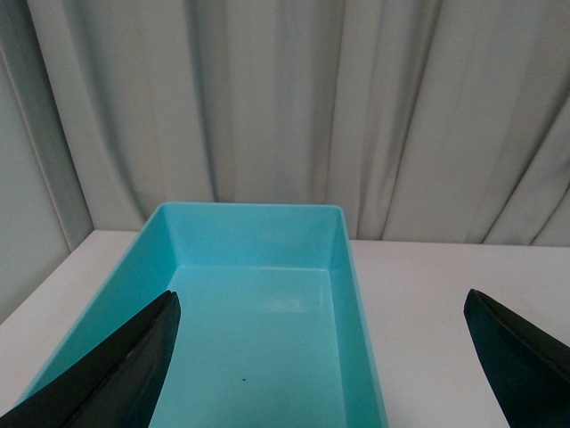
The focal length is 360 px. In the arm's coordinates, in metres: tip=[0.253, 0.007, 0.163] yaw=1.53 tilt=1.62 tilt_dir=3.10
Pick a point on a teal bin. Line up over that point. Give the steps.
Teal bin: at (259, 312)
Going straight down, the gripper lands: below the picture
Gap right in the picture: about -0.034 m
Gap up in the picture: about 0.258 m
Picture right, in the arm's axes = (cos(yaw), sin(yaw)) = (cos(1.53), sin(1.53)) = (0.041, 0.999)
Picture up, in the arm's axes = (-sin(yaw), cos(yaw)) = (-0.999, 0.041)
Move = gap right * picture right + gap up * picture up = -0.034 * (0.041, 0.999) + 0.258 * (-0.999, 0.041) = (-0.259, -0.023) m
New position = tip + move = (0.253, 0.007) + (-0.259, -0.023) = (-0.006, -0.016) m
Length of the move = sqrt((-0.259)^2 + (-0.023)^2) = 0.260 m
Already lined up (within 0.02 m)? 0.260 >= 0.02, so no
